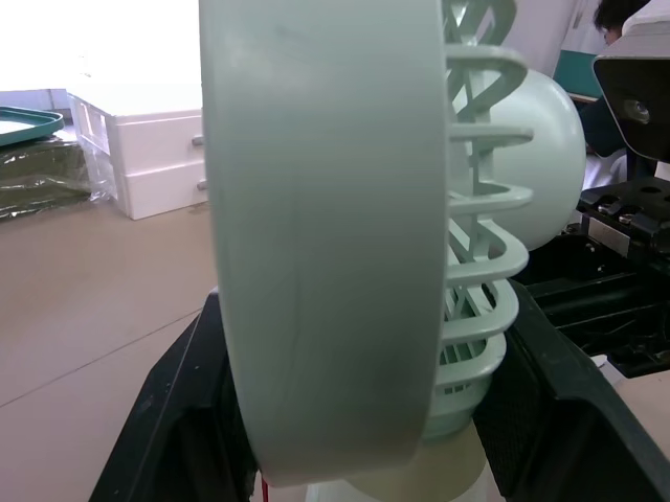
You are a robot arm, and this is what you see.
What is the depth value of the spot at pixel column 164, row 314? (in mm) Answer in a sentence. Along the camera's viewing axis, the spot at pixel column 164, row 314 is 297 mm out.
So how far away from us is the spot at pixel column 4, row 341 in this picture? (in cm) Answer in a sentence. In camera coordinates, the spot at pixel column 4, row 341 has a depth of 25.8 cm.
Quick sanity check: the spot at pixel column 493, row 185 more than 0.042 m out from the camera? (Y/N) Y
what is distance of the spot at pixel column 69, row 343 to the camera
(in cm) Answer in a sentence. Along the camera's viewing axis, the spot at pixel column 69, row 343 is 26.3 cm out.
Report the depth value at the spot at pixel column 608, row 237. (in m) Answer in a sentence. The distance between the lens and the spot at pixel column 608, row 237 is 0.125 m.
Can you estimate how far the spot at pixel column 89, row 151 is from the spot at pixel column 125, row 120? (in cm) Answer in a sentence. The spot at pixel column 125, row 120 and the spot at pixel column 89, row 151 are 6.4 cm apart.
